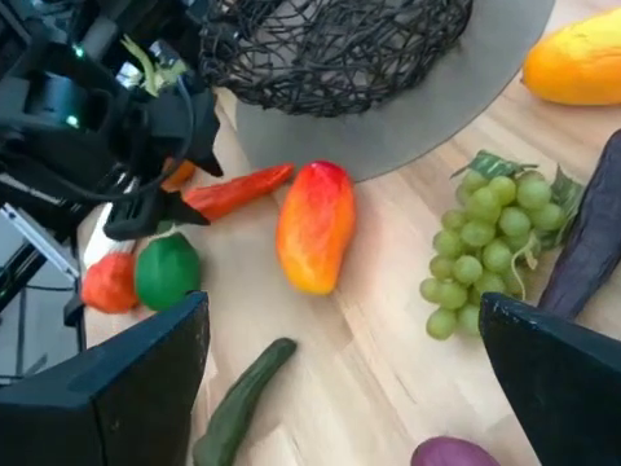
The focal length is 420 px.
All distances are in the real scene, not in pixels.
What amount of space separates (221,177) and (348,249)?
0.735ft

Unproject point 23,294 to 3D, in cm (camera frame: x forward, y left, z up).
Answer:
(278.3, 191.7, -41.2)

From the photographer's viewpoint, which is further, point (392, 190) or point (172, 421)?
point (392, 190)

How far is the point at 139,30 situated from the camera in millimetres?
552

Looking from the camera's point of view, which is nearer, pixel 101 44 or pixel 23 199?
pixel 101 44

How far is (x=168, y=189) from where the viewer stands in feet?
1.850

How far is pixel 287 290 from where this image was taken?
1.302ft

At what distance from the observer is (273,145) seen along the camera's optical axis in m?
0.486

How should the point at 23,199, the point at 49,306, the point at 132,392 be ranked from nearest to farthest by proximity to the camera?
the point at 132,392 < the point at 23,199 < the point at 49,306

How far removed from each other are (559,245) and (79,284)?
625 mm

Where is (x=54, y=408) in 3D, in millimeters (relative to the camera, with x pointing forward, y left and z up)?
(51, 31, -22)

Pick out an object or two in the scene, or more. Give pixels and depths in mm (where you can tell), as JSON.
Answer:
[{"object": "basket", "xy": [334, 47]}, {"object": "grapes", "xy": [489, 253], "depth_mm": 263}, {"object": "red-yellow mango", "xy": [315, 227], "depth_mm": 339}]

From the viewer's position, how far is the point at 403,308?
1.066 feet

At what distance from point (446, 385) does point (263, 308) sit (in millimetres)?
186

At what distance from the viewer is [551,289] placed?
0.824ft

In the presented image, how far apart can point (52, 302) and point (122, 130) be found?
265.2 cm

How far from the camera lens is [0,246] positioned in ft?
10.501

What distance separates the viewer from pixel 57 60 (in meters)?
0.295
